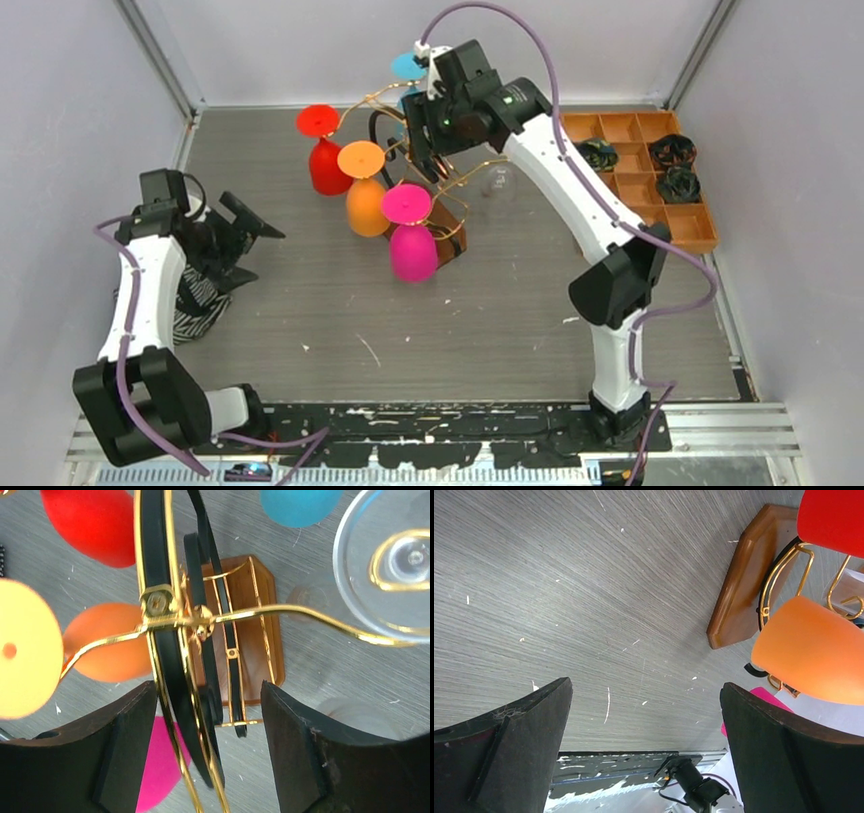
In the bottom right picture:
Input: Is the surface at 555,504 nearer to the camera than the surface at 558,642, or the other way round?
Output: The surface at 555,504
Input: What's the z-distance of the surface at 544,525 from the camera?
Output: 7.8 inches
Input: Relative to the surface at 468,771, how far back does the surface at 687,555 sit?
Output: 9.1 inches
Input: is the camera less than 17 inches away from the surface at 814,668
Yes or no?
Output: Yes
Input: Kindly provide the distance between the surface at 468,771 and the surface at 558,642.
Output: 8.5 inches
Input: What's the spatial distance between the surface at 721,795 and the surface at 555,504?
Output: 26.6 inches
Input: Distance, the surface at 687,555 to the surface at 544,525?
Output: 6.2 inches
